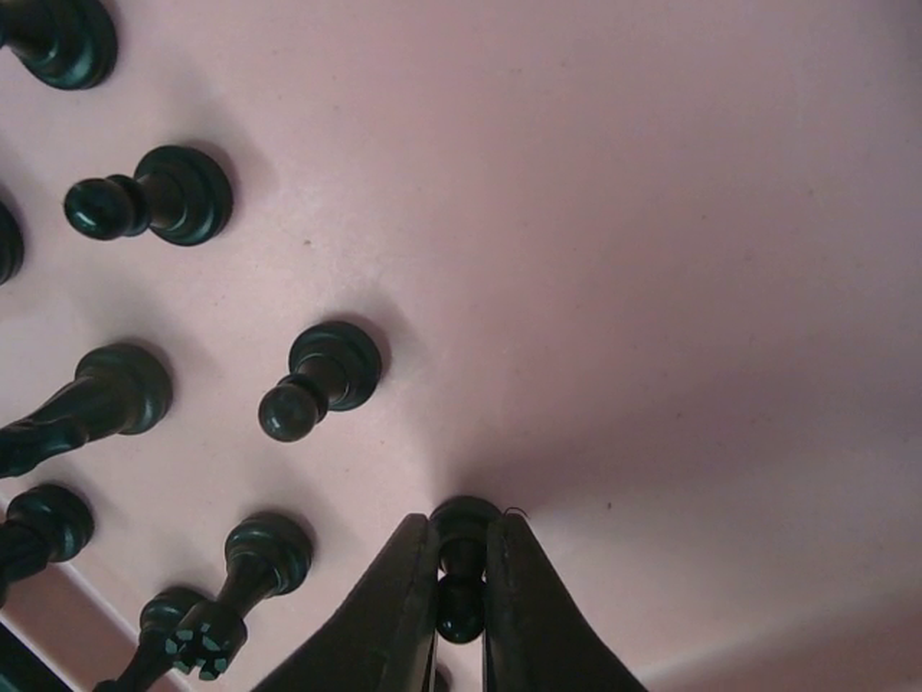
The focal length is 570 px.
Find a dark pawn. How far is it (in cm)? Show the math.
Pixel: (177, 195)
Edges: (71, 188), (232, 199)
Size in the image = sqrt((232 - 71)^2 + (199 - 188)^2) = 161 px
True size: about 2.2 cm
Depth = focal length * true size / size in the image = 570 * 2.2 / 161 = 7.8 cm
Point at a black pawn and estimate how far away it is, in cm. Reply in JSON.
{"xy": [334, 359], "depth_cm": 9.1}
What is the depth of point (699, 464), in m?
0.092
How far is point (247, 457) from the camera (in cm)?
10.9
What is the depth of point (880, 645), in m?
0.092
